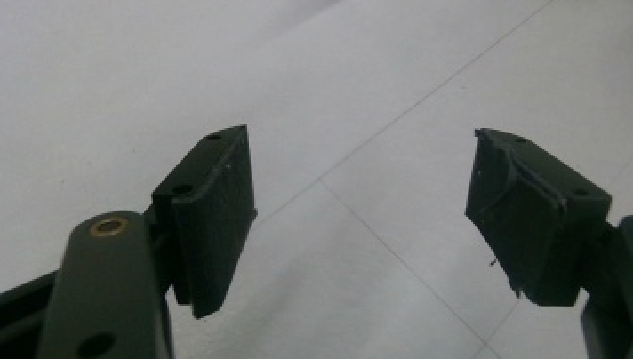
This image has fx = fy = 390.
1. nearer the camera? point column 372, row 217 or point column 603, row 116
Point column 372, row 217
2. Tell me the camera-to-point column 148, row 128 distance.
180 mm
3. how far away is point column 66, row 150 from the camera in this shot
173 mm
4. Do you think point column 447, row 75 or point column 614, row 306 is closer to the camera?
Point column 614, row 306
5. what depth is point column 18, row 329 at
67 mm
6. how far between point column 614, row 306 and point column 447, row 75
158 mm
